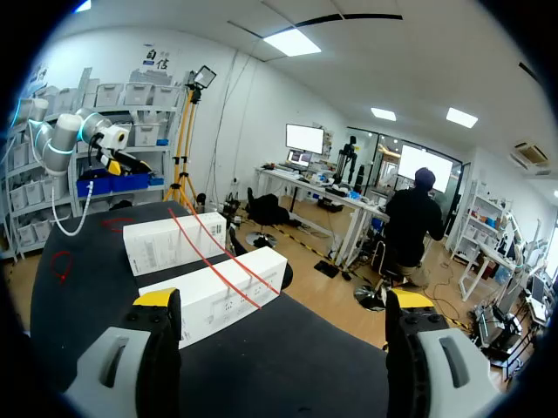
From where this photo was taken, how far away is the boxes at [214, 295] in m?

0.24

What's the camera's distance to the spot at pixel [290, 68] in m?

2.61

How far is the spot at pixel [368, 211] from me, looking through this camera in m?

1.55

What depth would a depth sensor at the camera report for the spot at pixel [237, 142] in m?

2.75

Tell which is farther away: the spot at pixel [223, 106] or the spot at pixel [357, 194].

spot at pixel [223, 106]

